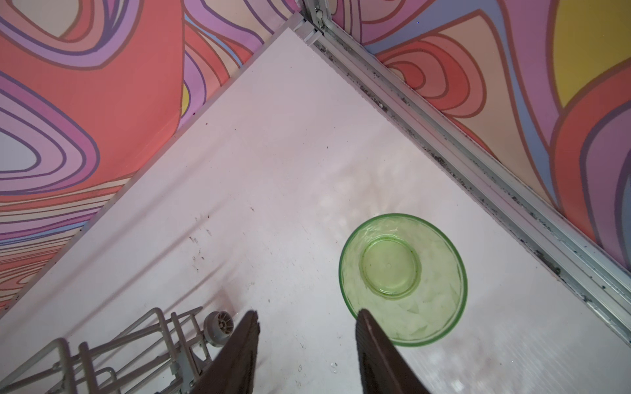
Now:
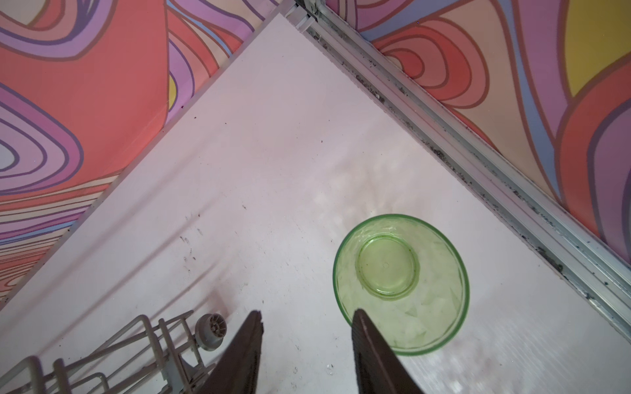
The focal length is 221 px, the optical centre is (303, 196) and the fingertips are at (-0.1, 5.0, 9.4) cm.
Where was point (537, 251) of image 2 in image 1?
[535, 254]
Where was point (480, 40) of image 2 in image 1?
[477, 55]
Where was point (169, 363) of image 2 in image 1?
[180, 354]
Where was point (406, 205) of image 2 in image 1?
[408, 208]
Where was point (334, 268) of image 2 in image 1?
[340, 267]
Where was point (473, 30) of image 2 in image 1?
[470, 46]
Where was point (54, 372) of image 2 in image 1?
[79, 354]
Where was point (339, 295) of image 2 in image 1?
[345, 290]
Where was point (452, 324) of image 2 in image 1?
[451, 317]
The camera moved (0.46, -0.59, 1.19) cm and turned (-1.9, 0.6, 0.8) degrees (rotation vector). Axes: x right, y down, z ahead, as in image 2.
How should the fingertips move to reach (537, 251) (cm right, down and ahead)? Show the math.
Match in image 1: (535, 254)
Lens distortion: small
Without the rotation = (535, 254) rotated by (1.9, -0.6, -0.8) degrees = (529, 242)
Parallax in y = 242 - 251 = -9 px, too small to triangulate
Depth by eye ≈ 21.9 cm
Right of the camera ≈ 23.4 cm
Down from the camera ≈ 5.1 cm
Offset = (right, down, depth) - fingertips = (23.4, 5.1, 21.9) - (-0.1, 5.0, 9.4) = (23.5, 0.1, 12.5) cm
Between the fingers? no
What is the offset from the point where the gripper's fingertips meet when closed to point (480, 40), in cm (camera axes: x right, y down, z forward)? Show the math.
Match in image 1: (477, 55)
Lens distortion: small
Without the rotation = (477, 55) rotated by (1.9, -0.6, -0.8) degrees = (475, 43)
Parallax in x = 475 - 480 = -5 px, too small to triangulate
Depth by eye ≈ 18.7 cm
Right of the camera ≈ 15.2 cm
Down from the camera ≈ -12.4 cm
Offset = (right, down, depth) - fingertips = (15.2, -12.4, 18.7) - (-0.1, 5.0, 9.4) = (15.3, -17.4, 9.3) cm
Between the fingers? no
